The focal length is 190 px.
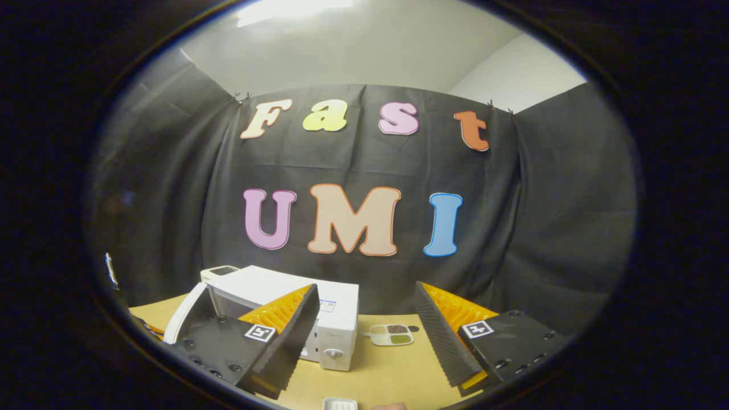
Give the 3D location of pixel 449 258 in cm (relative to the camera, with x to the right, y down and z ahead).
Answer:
(36.9, 24.9, 71.8)

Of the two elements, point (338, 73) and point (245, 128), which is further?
point (338, 73)

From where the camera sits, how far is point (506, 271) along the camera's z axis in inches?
26.36

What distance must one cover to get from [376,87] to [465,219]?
0.89 m

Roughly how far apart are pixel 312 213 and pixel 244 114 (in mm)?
849

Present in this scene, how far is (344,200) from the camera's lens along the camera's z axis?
0.72 metres

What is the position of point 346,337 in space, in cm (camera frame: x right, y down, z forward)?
(-3.9, 29.9, 28.2)

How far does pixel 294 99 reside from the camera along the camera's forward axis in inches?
30.60

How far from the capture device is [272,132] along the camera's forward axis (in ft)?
2.48

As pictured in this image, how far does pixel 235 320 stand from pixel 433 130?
921 mm

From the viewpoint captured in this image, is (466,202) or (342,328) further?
(466,202)

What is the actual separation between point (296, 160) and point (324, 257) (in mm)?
493

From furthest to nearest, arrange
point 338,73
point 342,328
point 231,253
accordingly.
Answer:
point 338,73 > point 231,253 > point 342,328

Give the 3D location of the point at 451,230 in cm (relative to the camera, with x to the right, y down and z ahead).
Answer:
(37.4, 10.7, 72.2)

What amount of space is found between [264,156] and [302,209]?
36.5cm

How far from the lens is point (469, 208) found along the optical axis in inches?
28.56

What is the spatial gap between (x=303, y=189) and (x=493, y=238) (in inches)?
36.40

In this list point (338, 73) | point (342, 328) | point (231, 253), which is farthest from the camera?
point (338, 73)

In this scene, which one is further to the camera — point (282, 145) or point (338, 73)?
point (338, 73)

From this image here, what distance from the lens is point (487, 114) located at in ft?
2.35

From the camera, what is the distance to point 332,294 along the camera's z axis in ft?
1.50

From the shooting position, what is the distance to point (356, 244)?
0.72 meters

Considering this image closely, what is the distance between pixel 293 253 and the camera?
0.72 m
